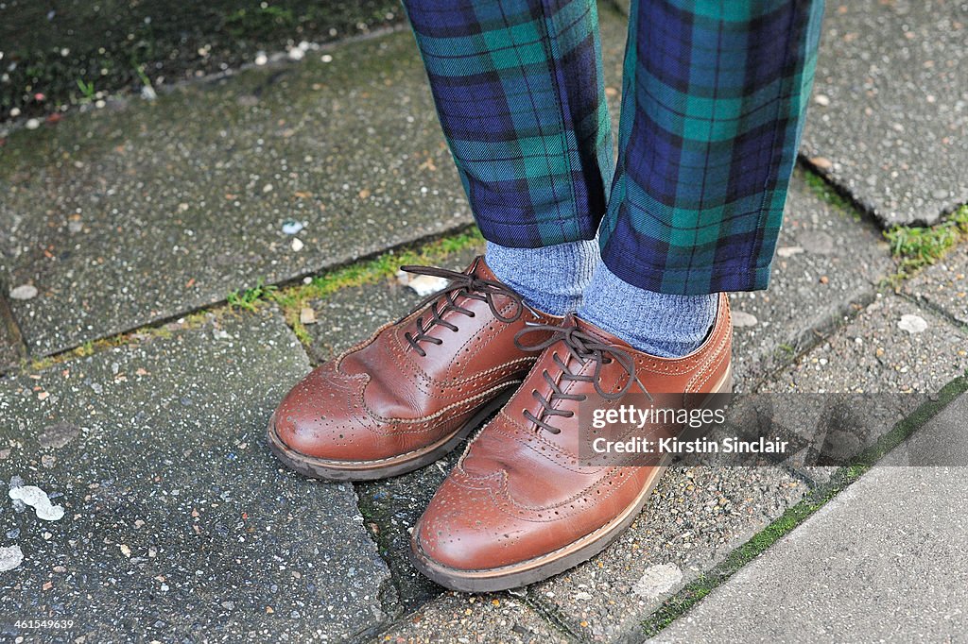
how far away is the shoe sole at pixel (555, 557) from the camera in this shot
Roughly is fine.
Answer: 0.98 meters.
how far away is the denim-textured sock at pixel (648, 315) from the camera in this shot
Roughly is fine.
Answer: 1.00 meters.
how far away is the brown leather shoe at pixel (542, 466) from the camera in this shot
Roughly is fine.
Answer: 1.00 meters.
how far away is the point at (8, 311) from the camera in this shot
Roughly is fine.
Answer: 1.21 meters.
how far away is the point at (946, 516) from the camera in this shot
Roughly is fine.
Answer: 1.02 meters.
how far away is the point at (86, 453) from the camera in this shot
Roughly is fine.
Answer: 1.09 meters.
